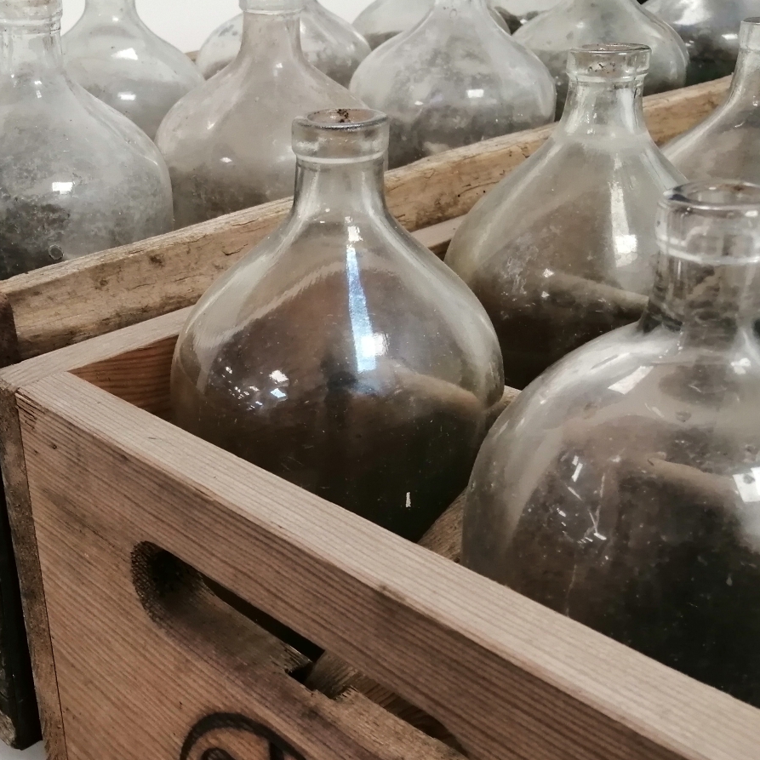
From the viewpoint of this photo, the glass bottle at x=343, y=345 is 56 centimeters away.
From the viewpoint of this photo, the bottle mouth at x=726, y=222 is 46 centimeters away.
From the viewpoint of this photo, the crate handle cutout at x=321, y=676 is 55 centimeters away.
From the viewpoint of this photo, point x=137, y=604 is 57 centimeters away.
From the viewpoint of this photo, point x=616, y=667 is 44 centimeters away.
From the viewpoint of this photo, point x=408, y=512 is 58 centimeters away.
